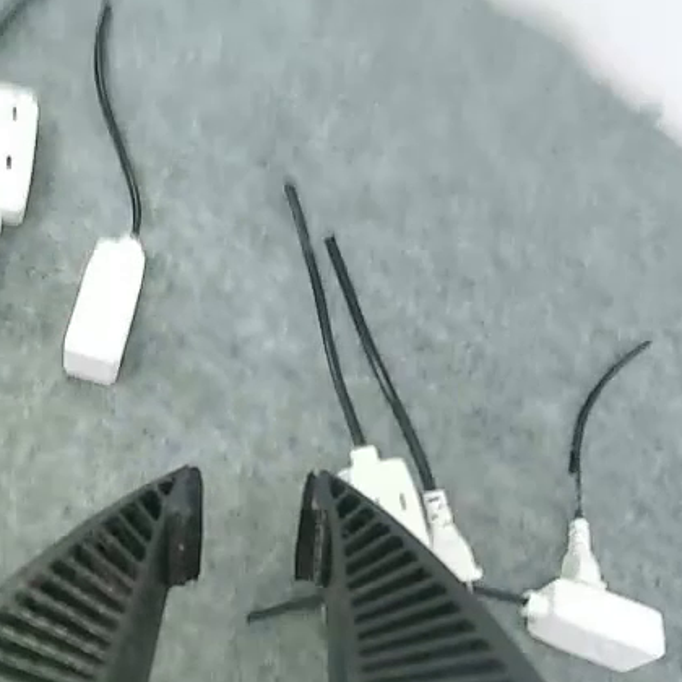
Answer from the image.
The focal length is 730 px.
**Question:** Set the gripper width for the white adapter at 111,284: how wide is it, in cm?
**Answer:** 2.2 centimetres.

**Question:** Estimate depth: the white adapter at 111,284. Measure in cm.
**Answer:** 27.9 centimetres.

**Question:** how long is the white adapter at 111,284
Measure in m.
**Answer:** 0.058 metres.

